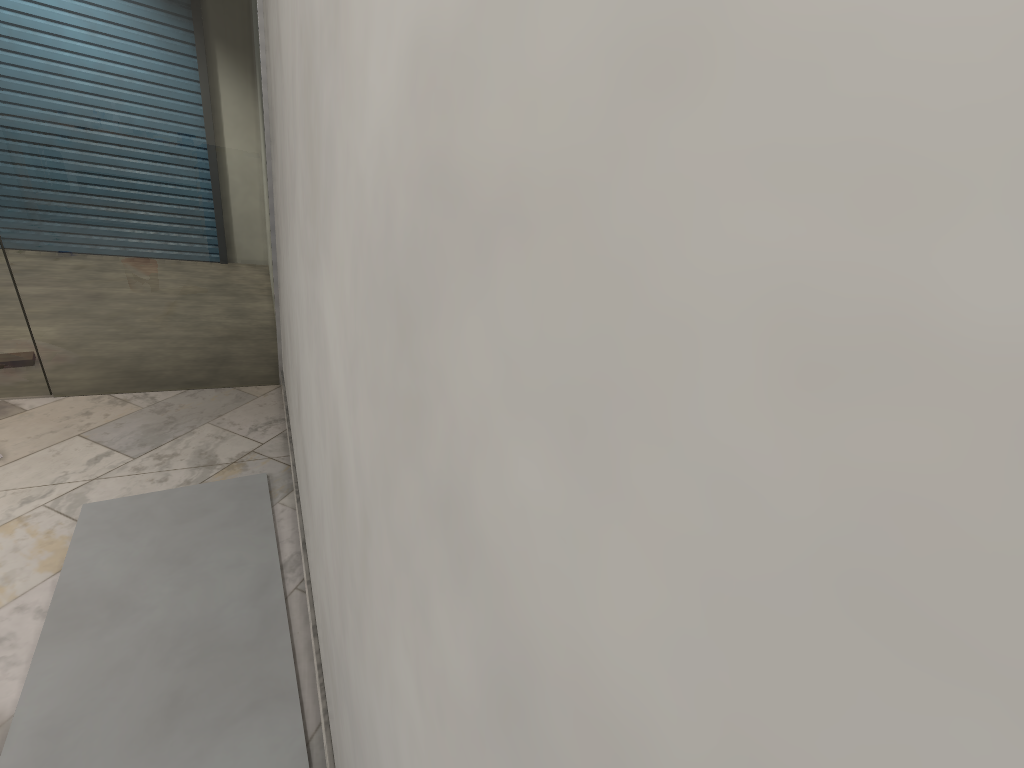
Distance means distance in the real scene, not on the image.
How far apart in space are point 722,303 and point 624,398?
0.032m

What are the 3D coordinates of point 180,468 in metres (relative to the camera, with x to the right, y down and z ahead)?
(-1.327, 0.338, 1.709)

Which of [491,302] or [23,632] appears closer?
[491,302]

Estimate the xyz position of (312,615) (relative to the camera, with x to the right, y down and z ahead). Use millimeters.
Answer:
(-558, 647, 1194)

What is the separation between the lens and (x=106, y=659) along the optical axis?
1.086 m

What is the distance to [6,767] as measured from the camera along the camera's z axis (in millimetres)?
887

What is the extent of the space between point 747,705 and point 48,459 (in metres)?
2.389

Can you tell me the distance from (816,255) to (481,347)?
117 mm

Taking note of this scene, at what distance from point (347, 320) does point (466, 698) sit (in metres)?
0.342

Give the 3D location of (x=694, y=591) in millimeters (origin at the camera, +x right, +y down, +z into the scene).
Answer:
(37, 42, 87)

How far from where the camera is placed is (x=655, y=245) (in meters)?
0.090

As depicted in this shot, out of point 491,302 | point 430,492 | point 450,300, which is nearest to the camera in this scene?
point 491,302

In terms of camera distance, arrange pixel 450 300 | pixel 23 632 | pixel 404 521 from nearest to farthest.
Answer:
pixel 450 300 → pixel 404 521 → pixel 23 632

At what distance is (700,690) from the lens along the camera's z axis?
8.7 cm

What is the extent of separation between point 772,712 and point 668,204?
0.095m

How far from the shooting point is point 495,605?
0.170 m

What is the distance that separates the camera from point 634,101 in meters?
0.093

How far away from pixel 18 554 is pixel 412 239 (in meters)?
1.878

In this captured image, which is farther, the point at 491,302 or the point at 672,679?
the point at 491,302

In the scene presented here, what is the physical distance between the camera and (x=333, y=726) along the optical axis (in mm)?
896

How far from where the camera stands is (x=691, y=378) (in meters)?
0.084

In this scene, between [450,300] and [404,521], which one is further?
[404,521]

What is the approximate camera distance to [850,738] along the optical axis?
0.211 feet
